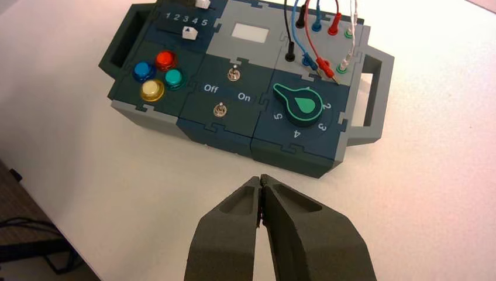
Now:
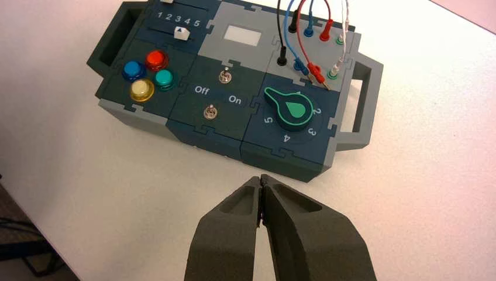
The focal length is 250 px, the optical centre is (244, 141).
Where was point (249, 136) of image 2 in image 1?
[259, 132]
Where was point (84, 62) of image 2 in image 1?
[96, 65]
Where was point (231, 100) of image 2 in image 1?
[240, 97]
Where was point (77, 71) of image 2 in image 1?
[90, 74]
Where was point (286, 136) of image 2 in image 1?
[296, 131]
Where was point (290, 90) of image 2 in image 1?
[299, 85]
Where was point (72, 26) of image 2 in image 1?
[84, 30]
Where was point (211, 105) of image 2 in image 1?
[220, 103]
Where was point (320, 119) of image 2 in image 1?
[330, 114]
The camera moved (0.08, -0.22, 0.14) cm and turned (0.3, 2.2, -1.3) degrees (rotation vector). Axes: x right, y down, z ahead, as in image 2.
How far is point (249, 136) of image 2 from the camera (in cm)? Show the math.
Same point in image 1: (259, 132)
Lens distortion: small
Without the rotation = (259, 132) rotated by (-0.3, -2.2, 1.3) degrees = (250, 134)
Parallax in y = 134 - 136 = -2 px, too small to triangulate
Depth ≈ 30.3 cm
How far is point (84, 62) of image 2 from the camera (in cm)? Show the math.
Same point in image 1: (96, 65)
Lens distortion: small
Without the rotation = (96, 65) rotated by (-0.3, -2.2, 1.3) degrees = (85, 61)
Parallax in x = 85 - 84 = 1 px, too small to triangulate
Depth ≈ 44.8 cm
